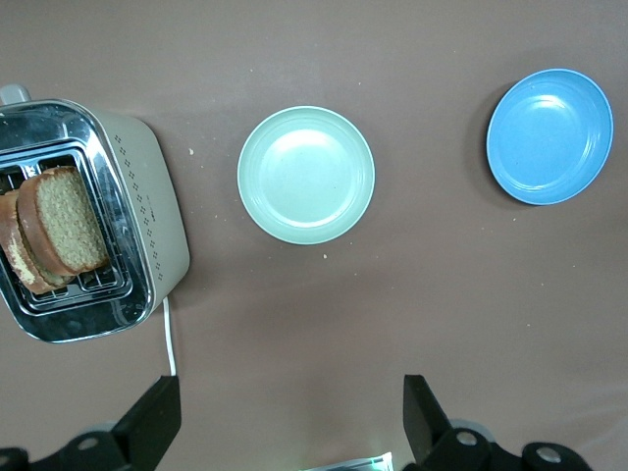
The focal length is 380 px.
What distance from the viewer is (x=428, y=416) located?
4.61 inches

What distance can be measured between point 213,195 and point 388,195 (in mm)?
265

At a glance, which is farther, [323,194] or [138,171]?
[323,194]

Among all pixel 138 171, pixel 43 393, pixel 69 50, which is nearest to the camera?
pixel 138 171

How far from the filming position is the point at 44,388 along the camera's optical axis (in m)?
0.61

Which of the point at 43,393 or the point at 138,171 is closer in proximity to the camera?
the point at 138,171

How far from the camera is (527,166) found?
1.926 ft

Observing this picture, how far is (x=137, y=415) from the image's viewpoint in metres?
0.12

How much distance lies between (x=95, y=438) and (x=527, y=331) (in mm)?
706

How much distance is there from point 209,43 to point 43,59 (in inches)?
8.81

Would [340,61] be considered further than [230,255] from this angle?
No

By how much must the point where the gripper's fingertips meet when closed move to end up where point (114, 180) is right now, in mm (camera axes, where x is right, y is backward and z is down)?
(-194, -217, -122)

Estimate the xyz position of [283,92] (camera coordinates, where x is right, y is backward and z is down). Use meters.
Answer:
(-0.049, -0.545, -0.211)

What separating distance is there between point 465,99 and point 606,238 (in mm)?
341

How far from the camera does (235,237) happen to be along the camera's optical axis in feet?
1.92

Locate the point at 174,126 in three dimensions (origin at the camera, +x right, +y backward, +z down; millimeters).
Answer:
(-205, -543, -163)

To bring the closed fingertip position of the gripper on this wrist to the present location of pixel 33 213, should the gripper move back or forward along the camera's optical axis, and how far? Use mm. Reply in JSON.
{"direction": "forward", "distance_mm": 172}

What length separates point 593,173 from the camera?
0.59 m

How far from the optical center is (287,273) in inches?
23.71

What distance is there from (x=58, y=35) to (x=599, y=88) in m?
0.77

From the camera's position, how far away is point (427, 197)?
59.4 centimetres

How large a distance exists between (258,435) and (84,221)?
0.47m

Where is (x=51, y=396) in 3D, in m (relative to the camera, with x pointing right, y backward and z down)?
(-0.434, -0.616, 0.257)

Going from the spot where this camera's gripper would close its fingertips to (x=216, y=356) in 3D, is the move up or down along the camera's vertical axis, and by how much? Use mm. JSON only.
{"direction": "down", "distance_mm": 130}

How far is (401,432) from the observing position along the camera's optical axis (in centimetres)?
68.2

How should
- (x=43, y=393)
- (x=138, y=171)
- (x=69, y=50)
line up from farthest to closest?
(x=43, y=393), (x=69, y=50), (x=138, y=171)

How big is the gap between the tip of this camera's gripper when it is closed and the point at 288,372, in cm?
50.3
